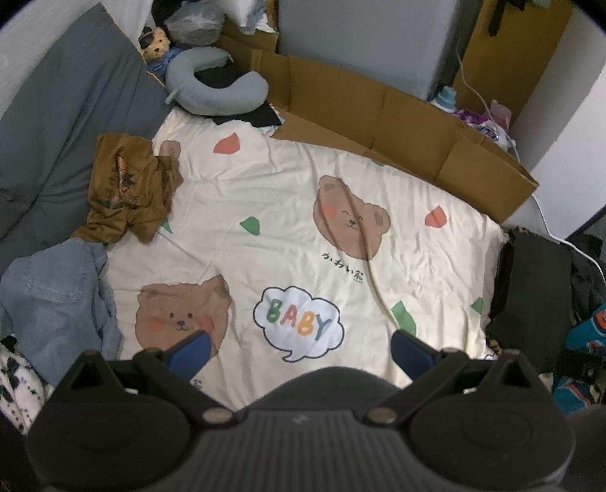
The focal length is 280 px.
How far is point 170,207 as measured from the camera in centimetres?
59.8

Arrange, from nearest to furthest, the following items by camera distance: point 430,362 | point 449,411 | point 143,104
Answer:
point 449,411, point 430,362, point 143,104

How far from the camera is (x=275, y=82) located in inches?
28.39

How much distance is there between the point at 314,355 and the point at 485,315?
40.4 centimetres

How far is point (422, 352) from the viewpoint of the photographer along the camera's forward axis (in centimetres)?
10.4

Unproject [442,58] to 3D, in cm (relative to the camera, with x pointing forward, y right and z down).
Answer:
(50.1, 36.7, -54.5)

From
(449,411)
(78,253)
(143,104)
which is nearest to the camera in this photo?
(449,411)

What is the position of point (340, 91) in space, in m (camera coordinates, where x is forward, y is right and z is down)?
(0.655, 0.107, -0.488)

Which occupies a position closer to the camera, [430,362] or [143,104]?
[430,362]

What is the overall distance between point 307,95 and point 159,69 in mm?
465

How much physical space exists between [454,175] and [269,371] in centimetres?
66.0

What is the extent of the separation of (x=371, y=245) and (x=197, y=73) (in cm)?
68.6

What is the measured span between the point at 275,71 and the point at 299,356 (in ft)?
2.559

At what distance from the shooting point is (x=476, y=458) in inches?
1.50

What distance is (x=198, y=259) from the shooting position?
1.874 feet

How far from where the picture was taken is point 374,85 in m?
0.584

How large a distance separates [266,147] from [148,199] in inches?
13.39

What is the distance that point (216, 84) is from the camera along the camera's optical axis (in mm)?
633

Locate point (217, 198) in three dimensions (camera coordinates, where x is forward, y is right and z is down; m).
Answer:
(0.632, -0.202, -0.164)

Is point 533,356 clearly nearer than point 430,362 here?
No

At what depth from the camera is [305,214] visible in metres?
0.629

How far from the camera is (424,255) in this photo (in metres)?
0.602

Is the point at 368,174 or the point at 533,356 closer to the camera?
the point at 533,356
